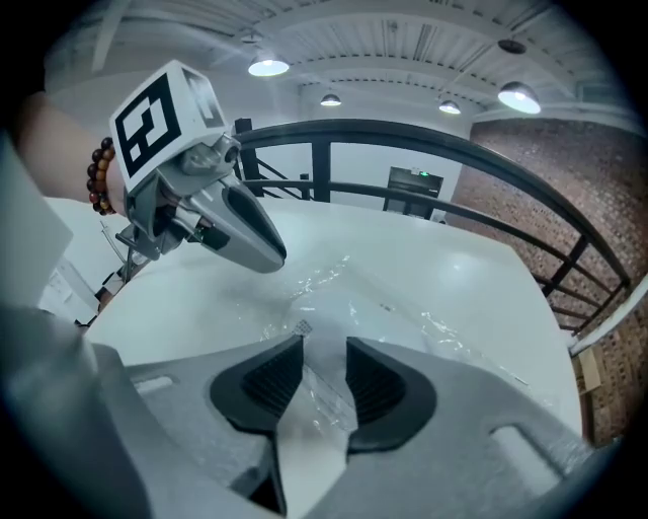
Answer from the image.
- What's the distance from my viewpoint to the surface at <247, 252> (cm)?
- About 12 cm
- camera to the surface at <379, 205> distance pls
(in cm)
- About 514 cm
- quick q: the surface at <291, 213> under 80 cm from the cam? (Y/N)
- Y
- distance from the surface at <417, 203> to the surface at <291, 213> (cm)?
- About 42 cm
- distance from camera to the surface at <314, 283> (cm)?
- About 19 cm
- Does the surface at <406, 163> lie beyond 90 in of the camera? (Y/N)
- Y
